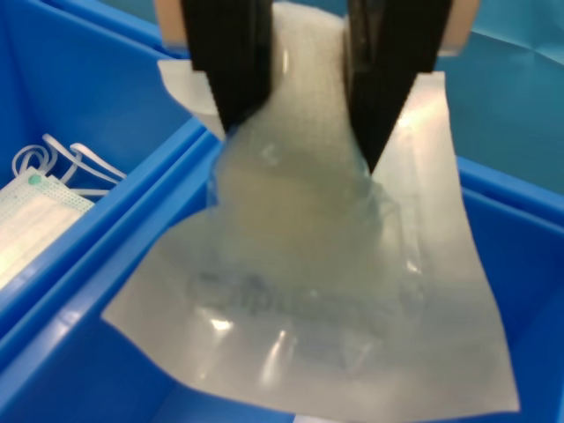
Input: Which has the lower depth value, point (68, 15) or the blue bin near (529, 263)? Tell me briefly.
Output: The blue bin near (529, 263) sits closer.
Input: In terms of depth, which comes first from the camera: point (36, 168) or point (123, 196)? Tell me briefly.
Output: Point (123, 196) is closer to the camera.
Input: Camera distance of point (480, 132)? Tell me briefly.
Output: I'd say 37.3 cm.
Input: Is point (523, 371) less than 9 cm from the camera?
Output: no
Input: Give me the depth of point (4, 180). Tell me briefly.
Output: The depth is 32.0 cm.
